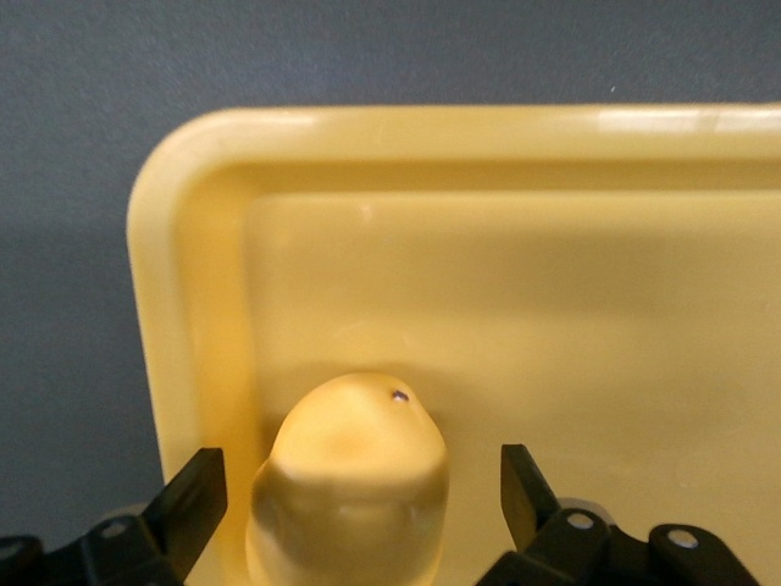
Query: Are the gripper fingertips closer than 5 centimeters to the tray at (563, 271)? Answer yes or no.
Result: No.
